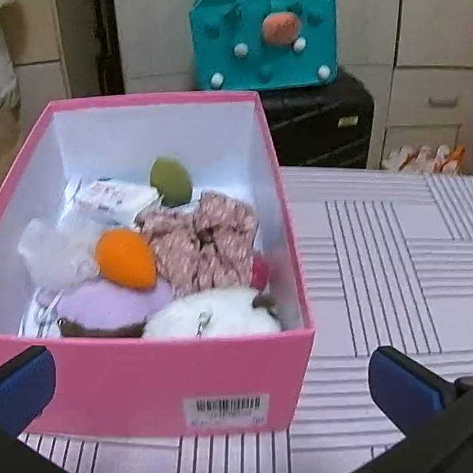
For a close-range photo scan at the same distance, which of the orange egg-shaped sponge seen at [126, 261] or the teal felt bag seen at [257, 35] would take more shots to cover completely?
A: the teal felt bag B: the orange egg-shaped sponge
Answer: A
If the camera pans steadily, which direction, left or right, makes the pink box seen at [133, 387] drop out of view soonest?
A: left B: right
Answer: B
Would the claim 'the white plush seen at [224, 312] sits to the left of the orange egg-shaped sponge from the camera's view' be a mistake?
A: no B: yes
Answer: B
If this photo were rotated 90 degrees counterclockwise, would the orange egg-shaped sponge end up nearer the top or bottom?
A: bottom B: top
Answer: A
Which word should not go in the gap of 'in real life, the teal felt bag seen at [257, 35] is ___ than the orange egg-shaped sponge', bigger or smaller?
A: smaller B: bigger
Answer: A
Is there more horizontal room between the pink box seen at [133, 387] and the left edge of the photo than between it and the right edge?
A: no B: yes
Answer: A
